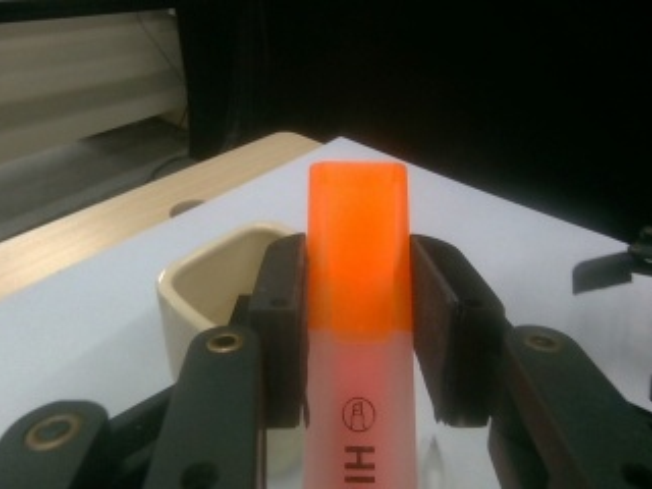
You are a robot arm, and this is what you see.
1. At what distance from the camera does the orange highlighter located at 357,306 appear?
9.0 centimetres.
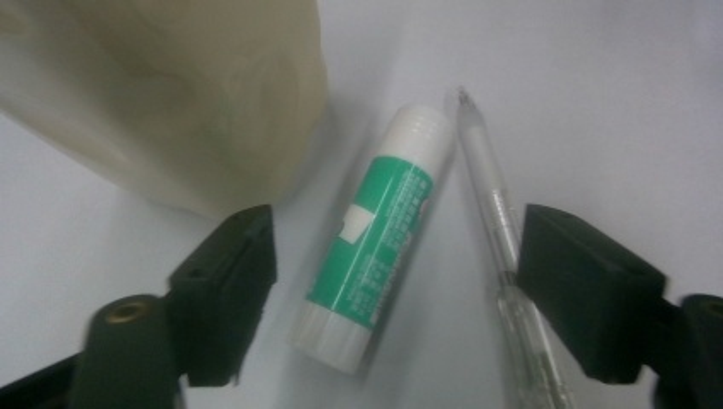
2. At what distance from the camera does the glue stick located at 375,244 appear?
12.2 centimetres.
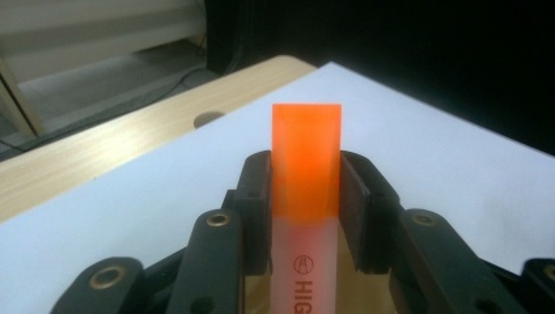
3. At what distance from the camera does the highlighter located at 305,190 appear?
9.4 centimetres.
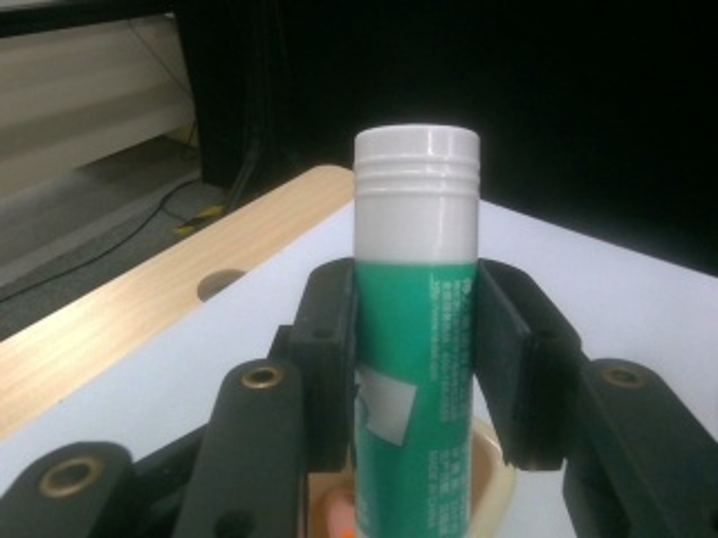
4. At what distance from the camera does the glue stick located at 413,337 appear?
8.5 centimetres.
